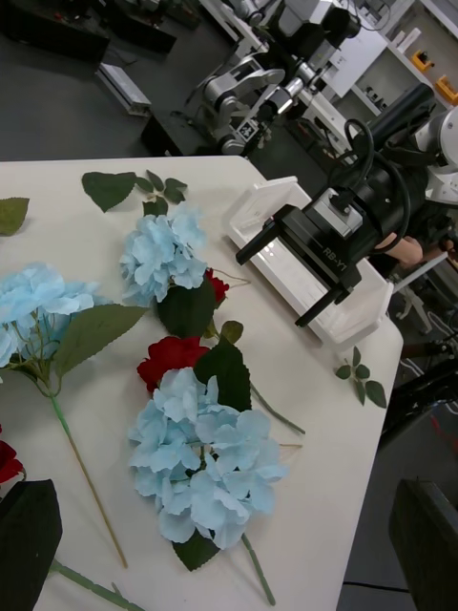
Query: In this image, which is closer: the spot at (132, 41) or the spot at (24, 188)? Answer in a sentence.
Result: Looking at the spot at (132, 41) and the spot at (24, 188), what sits nearer the lens is the spot at (24, 188).
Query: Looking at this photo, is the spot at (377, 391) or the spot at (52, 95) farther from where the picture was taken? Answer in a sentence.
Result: Of the spot at (377, 391) and the spot at (52, 95), the more remote from the camera is the spot at (52, 95).
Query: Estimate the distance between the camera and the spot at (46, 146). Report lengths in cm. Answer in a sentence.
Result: The spot at (46, 146) appears at a camera distance of 182 cm.
